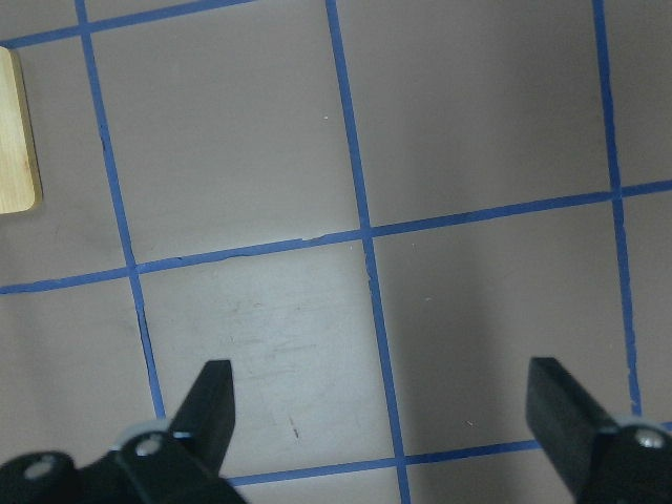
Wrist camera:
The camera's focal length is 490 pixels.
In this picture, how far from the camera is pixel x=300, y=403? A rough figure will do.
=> 50 centimeters
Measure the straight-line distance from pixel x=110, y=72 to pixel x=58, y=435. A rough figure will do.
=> 38 centimeters
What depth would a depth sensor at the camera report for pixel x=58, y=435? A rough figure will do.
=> 52 centimeters
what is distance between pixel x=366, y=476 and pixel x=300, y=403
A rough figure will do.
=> 10 centimeters
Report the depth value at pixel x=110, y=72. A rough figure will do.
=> 48 centimeters
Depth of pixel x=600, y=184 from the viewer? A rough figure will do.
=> 47 centimeters
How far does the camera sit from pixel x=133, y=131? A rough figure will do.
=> 48 centimeters
